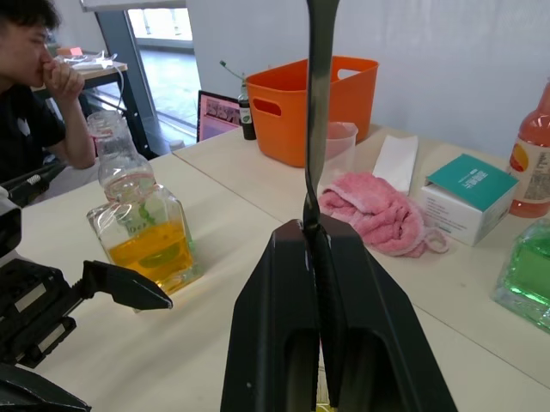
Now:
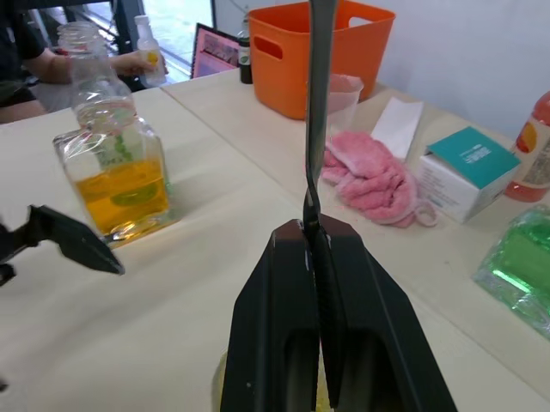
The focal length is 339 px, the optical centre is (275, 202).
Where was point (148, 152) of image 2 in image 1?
[170, 215]
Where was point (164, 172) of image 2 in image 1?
[186, 232]
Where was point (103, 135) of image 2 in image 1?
[130, 205]
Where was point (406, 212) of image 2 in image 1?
[416, 242]
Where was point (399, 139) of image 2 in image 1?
[399, 174]
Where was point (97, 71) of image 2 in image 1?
[121, 150]
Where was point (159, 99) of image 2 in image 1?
[172, 164]
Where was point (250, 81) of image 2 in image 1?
[253, 137]
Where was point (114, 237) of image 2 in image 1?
hidden
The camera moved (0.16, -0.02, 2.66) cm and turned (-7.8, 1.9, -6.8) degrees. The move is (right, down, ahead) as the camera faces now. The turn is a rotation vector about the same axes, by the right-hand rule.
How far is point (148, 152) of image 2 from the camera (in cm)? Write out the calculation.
In image 1: (170, 215)
Lens distortion: small
Without the rotation = (170, 215) rotated by (7.8, -1.9, 6.8) degrees = (159, 155)
Disparity in x = 159 − 148 = 11 px
Pixels from centre = 159 − 275 = -116 px
Depth = (focal length × move right − pixels from centre × move ahead) ÷ disparity = (339 × 0.16 − (-116) × 2.66) ÷ 11 = (54.24 − (-308.56)) ÷ 11 = 362.8 ÷ 11 = 33.0 cm
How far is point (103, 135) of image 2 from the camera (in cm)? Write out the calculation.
In image 1: (130, 205)
Lens distortion: small
Without the rotation = (130, 205) rotated by (7.8, -1.9, 6.8) degrees = (118, 140)
Disparity in x = 118 − 103 = 15 px
Pixels from centre = 118 − 275 = -157 px
Depth = (focal length × move right − pixels from centre × move ahead) ÷ disparity = (339 × 0.16 − (-157) × 2.66) ÷ 15 = (54.24 − (-417.62)) ÷ 15 = 471.86 ÷ 15 = 31.5 cm
